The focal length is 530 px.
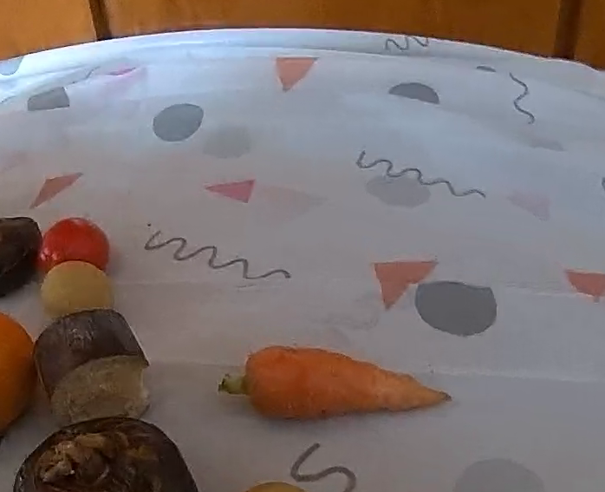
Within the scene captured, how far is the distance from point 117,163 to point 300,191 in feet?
0.352

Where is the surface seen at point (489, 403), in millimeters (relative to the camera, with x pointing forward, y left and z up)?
(155, -59, -47)

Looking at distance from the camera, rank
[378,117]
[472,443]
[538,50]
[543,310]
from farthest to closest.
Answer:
[538,50]
[378,117]
[543,310]
[472,443]

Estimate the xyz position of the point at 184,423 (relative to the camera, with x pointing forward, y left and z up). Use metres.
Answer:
(0.150, 0.035, -0.052)

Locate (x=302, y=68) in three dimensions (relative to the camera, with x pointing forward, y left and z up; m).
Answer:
(0.309, -0.001, 0.108)

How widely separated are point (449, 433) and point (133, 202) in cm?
18.3

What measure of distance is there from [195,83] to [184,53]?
10.6 cm

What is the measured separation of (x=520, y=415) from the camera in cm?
15.1

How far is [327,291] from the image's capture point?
0.647ft

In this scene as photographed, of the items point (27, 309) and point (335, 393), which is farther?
point (27, 309)

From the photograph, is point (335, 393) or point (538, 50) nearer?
point (335, 393)

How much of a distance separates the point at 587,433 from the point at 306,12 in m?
0.375

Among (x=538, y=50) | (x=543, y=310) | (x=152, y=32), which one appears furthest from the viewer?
(x=152, y=32)

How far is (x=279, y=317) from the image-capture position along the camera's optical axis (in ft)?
0.613

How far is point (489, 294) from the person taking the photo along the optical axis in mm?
197

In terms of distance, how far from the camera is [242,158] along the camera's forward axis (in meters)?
0.285

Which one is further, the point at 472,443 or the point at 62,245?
the point at 62,245

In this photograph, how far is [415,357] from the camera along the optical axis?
171 mm

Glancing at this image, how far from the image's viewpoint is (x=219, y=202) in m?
0.250

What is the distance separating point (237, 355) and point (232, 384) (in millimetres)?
24

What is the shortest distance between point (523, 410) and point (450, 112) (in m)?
0.193

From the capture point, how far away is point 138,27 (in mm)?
430

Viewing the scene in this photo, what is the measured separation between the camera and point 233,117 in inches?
12.23
